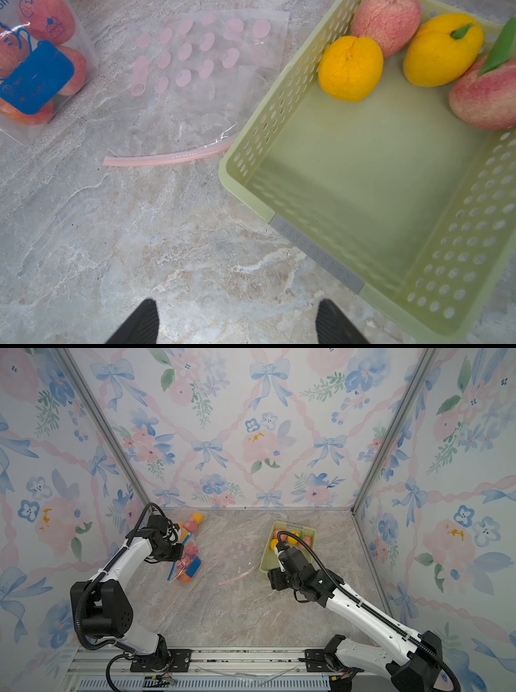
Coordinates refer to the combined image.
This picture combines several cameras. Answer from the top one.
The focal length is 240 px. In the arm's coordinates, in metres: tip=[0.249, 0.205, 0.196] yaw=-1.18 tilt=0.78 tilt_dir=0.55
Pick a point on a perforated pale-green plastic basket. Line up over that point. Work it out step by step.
Perforated pale-green plastic basket: pixel (493, 182)
Going straight down, the gripper lands at: (266, 277)
Error right in the picture ≈ 0.212 m
Error up in the picture ≈ 0.082 m
Picture right, in the arm's axes = (cos(yaw), sin(yaw)) = (cos(-1.18), sin(-1.18)) = (0.381, -0.925)
Picture up, in the arm's axes = (-sin(yaw), cos(yaw)) = (0.925, 0.381)
Move = error right × picture right + error up × picture up = 0.212 × (0.381, -0.925) + 0.082 × (0.925, 0.381) = (0.157, -0.165) m
Goal = tip + move = (0.249, 0.205) + (0.157, -0.165) = (0.406, 0.040) m
Length of the move = √(0.157² + (-0.165)²) = 0.228 m
Already lined up (within 0.02 m)? 0.228 ≥ 0.02, so no
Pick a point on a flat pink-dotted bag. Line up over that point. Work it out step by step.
Flat pink-dotted bag: pixel (203, 71)
Going straight down, the gripper lands at: (266, 277)
Error right in the picture ≈ -0.083 m
Error up in the picture ≈ 0.256 m
Picture right, in the arm's axes = (cos(yaw), sin(yaw)) = (cos(-1.18), sin(-1.18)) = (0.381, -0.925)
Picture up, in the arm's axes = (-sin(yaw), cos(yaw)) = (0.925, 0.381)
Move = error right × picture right + error up × picture up = -0.083 × (0.381, -0.925) + 0.256 × (0.925, 0.381) = (0.205, 0.174) m
Goal = tip + move = (0.249, 0.205) + (0.205, 0.174) = (0.454, 0.379) m
Length of the move = √(0.205² + 0.174²) = 0.269 m
Already lined up (within 0.02 m)? 0.269 ≥ 0.02, so no
